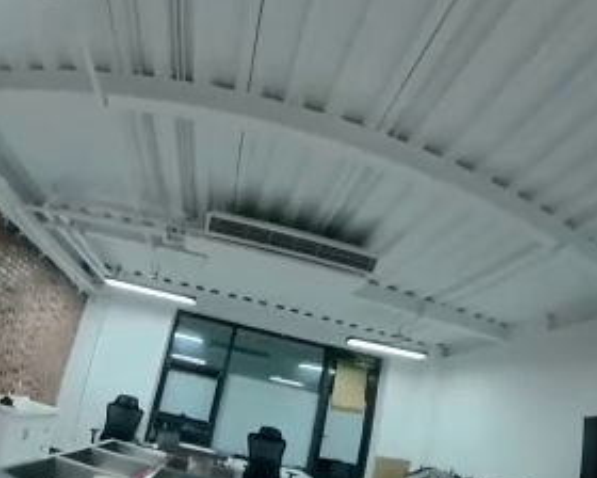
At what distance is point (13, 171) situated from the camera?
8.085ft

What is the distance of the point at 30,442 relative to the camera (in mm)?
2246

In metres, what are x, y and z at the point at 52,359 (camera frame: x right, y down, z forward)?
(-3.304, 1.431, 3.324)

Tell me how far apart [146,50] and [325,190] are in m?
1.490

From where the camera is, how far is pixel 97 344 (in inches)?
154.78

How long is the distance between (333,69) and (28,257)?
347.7cm

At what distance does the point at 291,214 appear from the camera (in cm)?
280.5

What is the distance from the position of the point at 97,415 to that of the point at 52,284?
195.7cm

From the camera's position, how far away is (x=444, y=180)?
193.0cm

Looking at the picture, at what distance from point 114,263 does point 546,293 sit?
5353 mm

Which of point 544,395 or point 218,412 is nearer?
point 544,395

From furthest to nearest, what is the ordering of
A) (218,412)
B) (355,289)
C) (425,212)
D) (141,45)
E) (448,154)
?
1. (218,412)
2. (355,289)
3. (425,212)
4. (448,154)
5. (141,45)

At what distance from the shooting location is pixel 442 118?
1787 millimetres

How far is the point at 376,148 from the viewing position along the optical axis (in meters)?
1.883

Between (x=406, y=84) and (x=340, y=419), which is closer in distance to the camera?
(x=406, y=84)

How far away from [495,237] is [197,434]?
14.326 feet

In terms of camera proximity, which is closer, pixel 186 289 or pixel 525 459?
pixel 525 459

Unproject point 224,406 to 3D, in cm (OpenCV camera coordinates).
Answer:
(-105.6, 239.7, 410.2)

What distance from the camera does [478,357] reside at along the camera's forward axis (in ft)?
12.765

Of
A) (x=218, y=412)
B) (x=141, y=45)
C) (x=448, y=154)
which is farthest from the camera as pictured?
(x=218, y=412)

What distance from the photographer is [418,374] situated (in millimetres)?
4577

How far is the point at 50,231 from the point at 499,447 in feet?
18.861

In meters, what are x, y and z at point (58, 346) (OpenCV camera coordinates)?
(-3.288, 1.298, 3.486)
